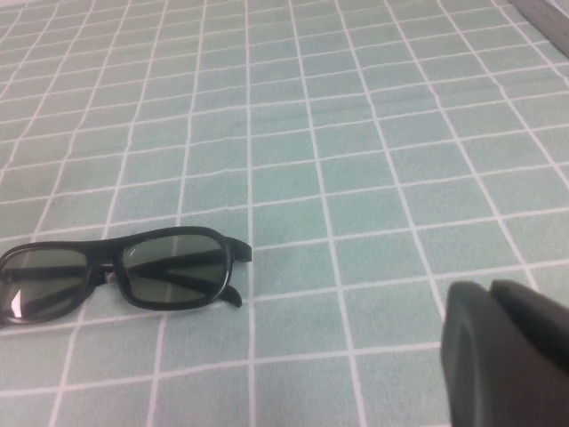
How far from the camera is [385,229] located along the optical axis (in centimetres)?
33.4

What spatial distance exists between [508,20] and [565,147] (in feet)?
0.677

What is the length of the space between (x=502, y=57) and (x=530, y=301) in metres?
0.423

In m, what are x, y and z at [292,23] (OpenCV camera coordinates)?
(0.010, -0.216, 0.580)

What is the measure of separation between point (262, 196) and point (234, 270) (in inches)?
2.73

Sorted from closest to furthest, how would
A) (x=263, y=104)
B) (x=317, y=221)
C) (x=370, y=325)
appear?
(x=370, y=325) → (x=317, y=221) → (x=263, y=104)

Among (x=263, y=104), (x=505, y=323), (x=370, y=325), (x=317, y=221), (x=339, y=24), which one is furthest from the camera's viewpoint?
(x=339, y=24)

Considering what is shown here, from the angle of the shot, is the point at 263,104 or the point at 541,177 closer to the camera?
the point at 541,177

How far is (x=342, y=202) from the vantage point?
358 millimetres

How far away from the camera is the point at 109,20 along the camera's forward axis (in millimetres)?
662

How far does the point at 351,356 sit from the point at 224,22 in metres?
0.457

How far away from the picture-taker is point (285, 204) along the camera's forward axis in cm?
36.5

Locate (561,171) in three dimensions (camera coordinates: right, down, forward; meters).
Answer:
(0.179, -0.035, 0.351)

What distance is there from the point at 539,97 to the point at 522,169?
0.093 m

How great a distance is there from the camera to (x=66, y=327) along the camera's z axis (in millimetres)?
312

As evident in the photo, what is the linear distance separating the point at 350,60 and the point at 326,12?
0.117 meters

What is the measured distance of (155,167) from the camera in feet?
1.372

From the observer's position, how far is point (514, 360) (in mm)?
71

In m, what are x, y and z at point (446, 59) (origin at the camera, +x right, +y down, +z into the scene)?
(0.144, -0.146, 0.477)

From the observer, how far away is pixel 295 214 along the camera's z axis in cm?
35.6

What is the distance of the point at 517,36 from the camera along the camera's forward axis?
49.0 cm

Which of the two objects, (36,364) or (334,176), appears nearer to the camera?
(36,364)

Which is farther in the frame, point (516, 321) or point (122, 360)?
point (122, 360)
